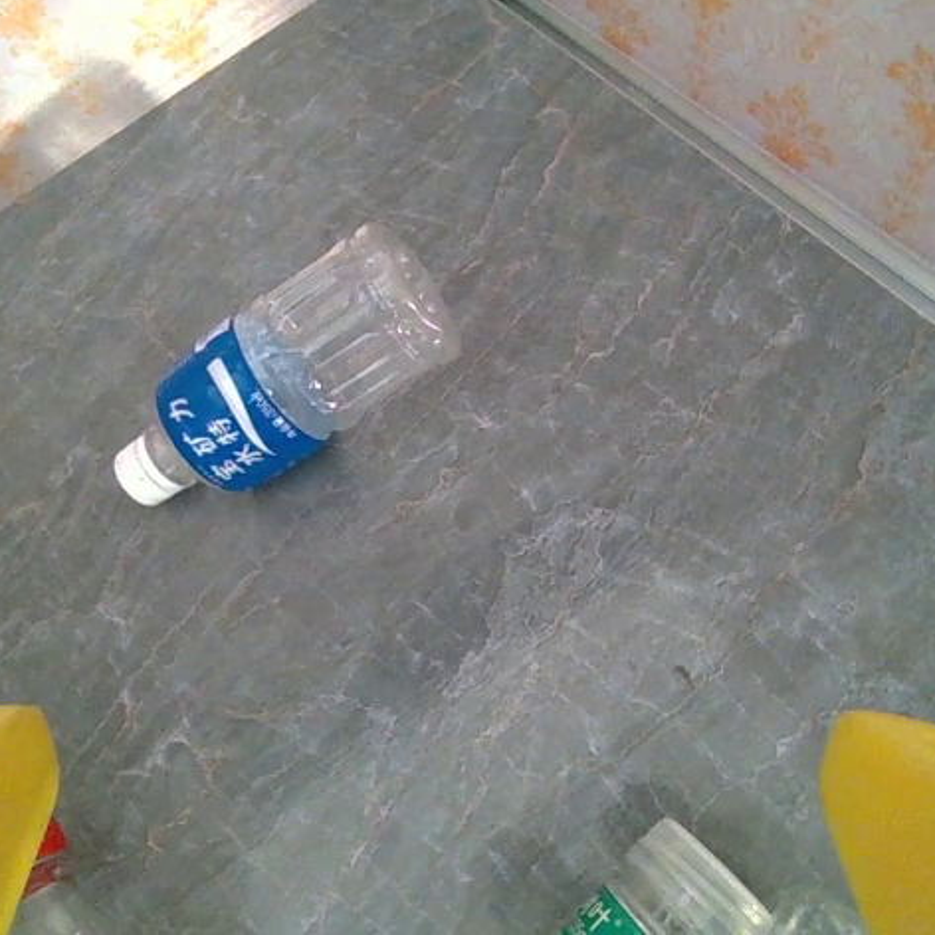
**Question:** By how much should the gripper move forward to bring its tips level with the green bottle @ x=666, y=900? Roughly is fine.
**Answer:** ~3 in

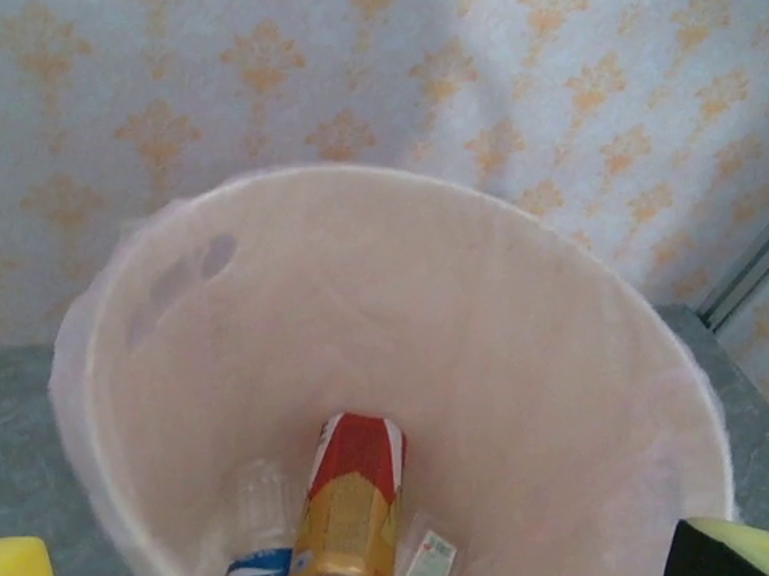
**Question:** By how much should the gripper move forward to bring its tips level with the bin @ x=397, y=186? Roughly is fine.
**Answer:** ~11 in

